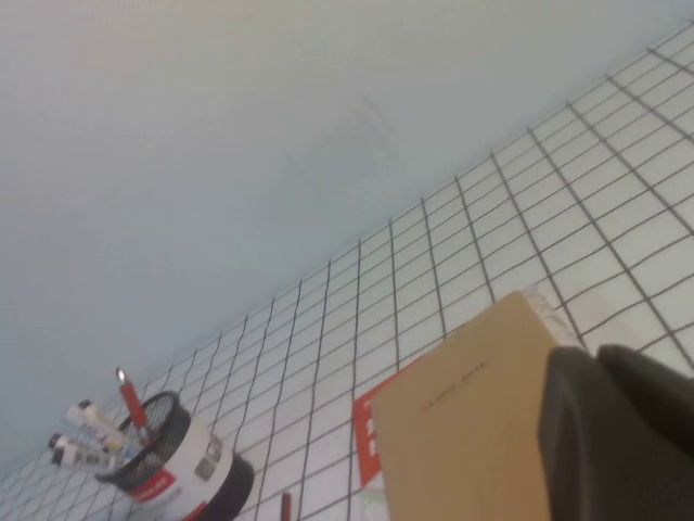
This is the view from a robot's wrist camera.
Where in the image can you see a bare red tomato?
I can't find the bare red tomato in this picture.
What's the camera depth reading for the spot at (413, 172) in millimetres? Reply in plain English.
Roughly 783 millimeters.
Locate a brown notebook with one point.
(477, 435)
Locate the holder with one point.
(174, 461)
